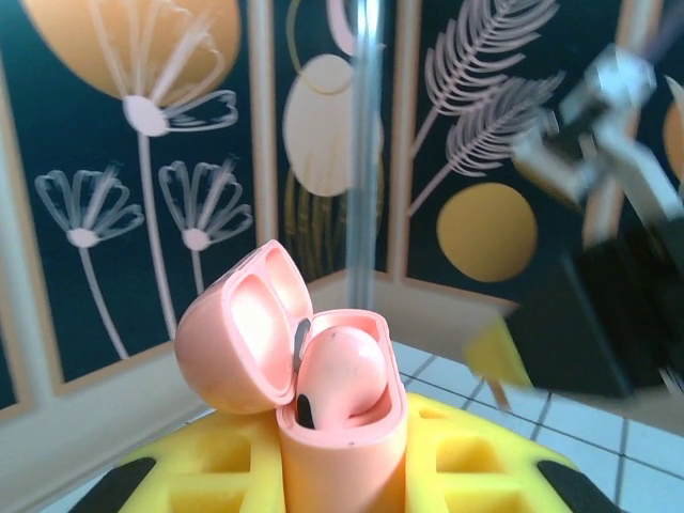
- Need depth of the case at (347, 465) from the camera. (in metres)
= 0.060
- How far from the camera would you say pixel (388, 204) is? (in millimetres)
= 862
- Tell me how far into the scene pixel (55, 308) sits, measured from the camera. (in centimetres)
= 46.1
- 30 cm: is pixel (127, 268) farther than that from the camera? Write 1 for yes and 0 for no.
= 1
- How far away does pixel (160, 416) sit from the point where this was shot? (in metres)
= 0.593
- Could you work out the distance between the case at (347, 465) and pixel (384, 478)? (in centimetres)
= 0.7
